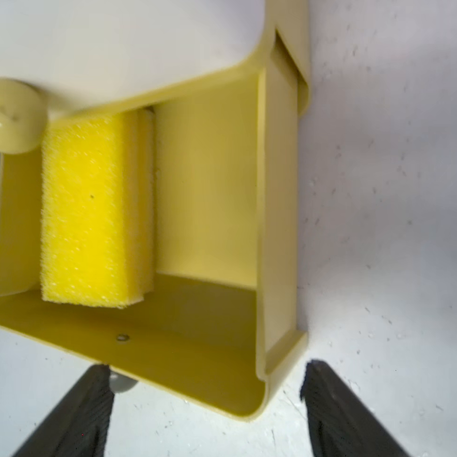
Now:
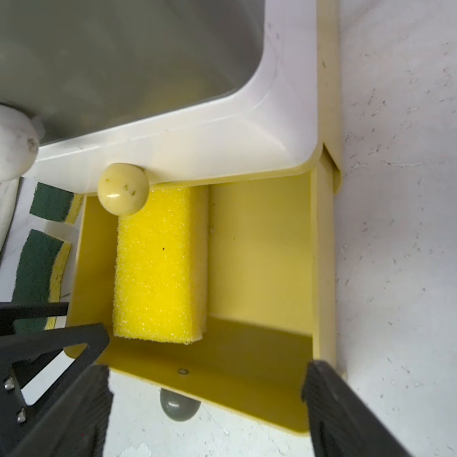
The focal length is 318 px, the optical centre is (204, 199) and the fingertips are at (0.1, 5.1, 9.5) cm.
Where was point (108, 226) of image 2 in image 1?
[32, 175]
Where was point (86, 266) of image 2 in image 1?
[10, 223]
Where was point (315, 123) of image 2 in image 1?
out of view
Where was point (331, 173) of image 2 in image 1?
[294, 85]
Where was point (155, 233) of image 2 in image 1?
[82, 178]
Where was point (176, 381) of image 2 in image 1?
[112, 353]
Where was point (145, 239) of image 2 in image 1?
[72, 186]
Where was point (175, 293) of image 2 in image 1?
[106, 249]
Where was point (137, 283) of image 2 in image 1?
[64, 238]
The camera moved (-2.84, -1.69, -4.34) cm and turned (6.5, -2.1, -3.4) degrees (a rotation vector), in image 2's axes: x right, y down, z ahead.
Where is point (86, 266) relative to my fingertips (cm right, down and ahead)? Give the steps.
In image 1: (10, 223)
Lens distortion: small
Without the rotation = (10, 223) rotated by (-6.5, 2.1, 3.4) degrees = (21, 248)
Shift in x = 21 - 86 = -65 px
Pixels from centre = 21 - 204 = -183 px
Depth = (focal length * move right - pixels from centre * move ahead) / shift = (318 * (-2.84) - (-183) * (-4.34)) / (-65) = (-903.12 - 794.22) / (-65) = -1697.34 / (-65) = 26.1 cm
Right of the camera ~ -9.7 cm
Down from the camera ~ 5.1 cm
From the fingertips = (right, down, depth) - fingertips = (-9.7, 5.1, 26.1) - (0.1, 5.1, 9.5) = (-9.8, 0.0, 16.6) cm
Between the fingers? no
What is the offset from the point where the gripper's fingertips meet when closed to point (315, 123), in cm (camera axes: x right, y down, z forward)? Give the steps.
In image 1: out of view, so can't triangulate
Depth by eye ~ 15.3 cm
Right of the camera ~ 5.4 cm
Down from the camera ~ -3.4 cm
From the fingertips = (right, down, depth) - fingertips = (5.4, -3.4, 15.3) - (0.1, 5.1, 9.5) = (5.3, -8.5, 5.8) cm
Between the fingers? no
